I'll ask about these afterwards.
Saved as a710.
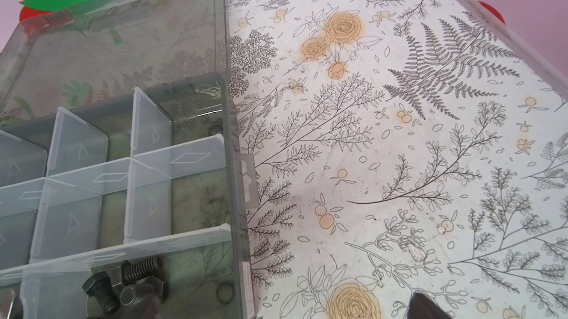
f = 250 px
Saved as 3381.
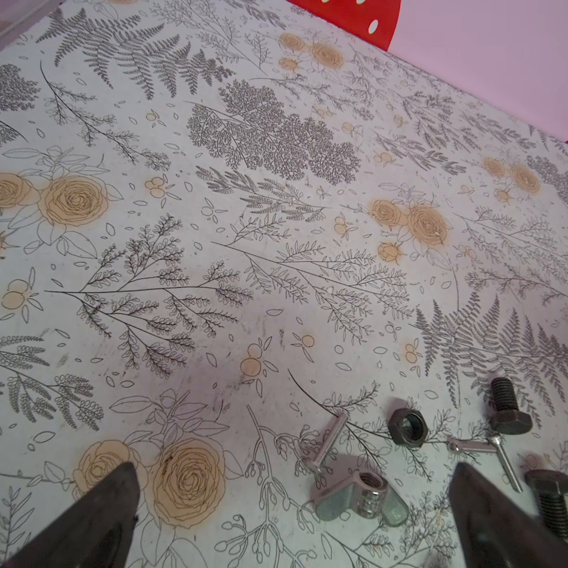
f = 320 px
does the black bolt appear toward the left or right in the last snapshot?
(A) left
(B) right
B
